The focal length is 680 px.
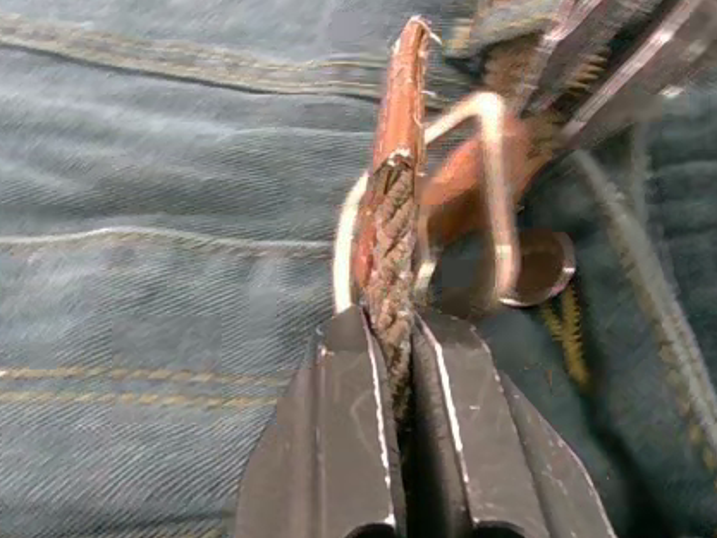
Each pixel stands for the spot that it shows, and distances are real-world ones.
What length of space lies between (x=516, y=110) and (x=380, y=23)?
65 mm

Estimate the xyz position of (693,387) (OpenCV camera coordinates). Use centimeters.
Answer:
(5.8, 2.1, 12.0)

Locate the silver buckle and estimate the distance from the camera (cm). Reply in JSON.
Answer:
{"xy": [468, 201], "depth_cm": 12.9}

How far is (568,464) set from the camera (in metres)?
0.069

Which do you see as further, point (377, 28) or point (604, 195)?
point (377, 28)

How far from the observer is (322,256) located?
5.58 inches

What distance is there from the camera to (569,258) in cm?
13.4

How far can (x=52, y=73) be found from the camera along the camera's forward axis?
0.188 m

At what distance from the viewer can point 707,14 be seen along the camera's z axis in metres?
0.126

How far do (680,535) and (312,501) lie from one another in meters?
0.079

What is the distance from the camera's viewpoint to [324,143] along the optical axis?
0.537 feet

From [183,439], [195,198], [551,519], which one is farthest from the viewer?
[195,198]

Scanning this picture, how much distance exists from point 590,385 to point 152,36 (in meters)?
0.152

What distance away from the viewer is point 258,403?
12.3 cm

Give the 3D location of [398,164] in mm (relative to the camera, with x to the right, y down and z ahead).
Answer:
(5, -14, 88)

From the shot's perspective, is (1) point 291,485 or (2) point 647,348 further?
(2) point 647,348

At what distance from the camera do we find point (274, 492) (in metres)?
0.064
